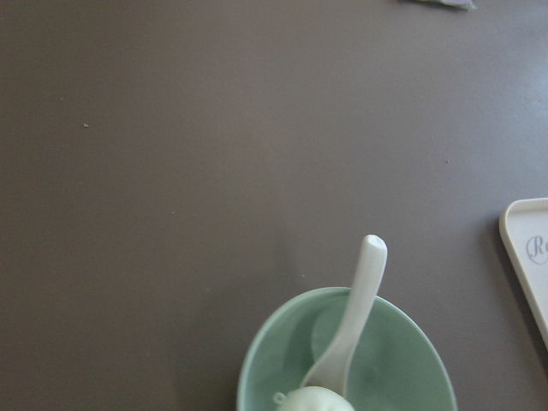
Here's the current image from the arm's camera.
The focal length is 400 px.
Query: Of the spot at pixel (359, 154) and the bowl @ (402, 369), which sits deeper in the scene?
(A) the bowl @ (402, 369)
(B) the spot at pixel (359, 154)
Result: B
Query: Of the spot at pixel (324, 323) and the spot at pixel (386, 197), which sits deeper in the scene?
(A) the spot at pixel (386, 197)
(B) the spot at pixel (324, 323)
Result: A
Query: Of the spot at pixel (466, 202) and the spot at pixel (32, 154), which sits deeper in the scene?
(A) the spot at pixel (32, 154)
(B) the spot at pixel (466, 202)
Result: B
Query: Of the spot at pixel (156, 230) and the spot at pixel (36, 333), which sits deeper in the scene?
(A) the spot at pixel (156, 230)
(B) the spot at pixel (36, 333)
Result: A
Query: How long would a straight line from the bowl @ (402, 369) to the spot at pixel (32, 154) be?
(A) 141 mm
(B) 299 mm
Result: B
